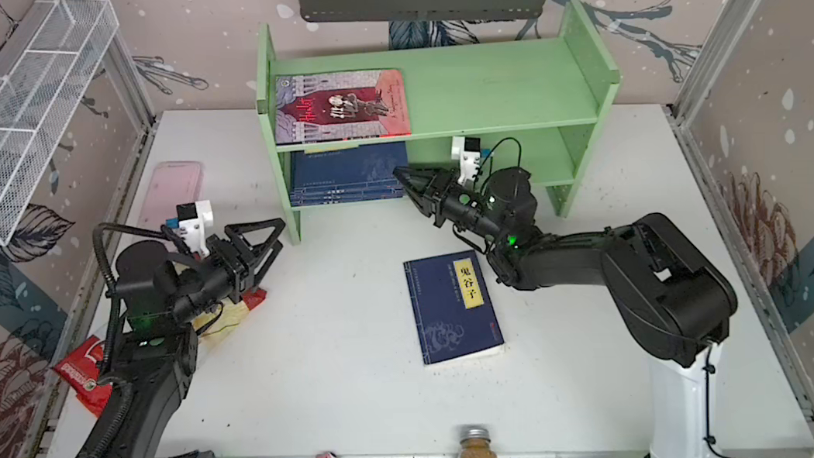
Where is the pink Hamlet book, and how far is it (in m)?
(310, 106), 0.847 m
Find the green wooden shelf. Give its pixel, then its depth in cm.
(524, 105), 87.1 cm
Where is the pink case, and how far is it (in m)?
(170, 184), 1.076 m
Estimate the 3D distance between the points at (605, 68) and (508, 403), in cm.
51.3
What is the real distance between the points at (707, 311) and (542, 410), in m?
0.384
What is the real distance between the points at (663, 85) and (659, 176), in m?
0.219
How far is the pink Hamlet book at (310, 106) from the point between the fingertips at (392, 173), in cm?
16.9
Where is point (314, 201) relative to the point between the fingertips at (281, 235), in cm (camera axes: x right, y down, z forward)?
3.1, -3.9, 11.8
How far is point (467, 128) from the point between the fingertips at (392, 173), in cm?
15.0
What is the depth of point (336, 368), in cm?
88.5
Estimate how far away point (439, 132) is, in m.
0.822
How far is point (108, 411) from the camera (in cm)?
52.6
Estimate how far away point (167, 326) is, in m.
0.651
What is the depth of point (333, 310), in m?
0.934
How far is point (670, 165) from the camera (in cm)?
114.7
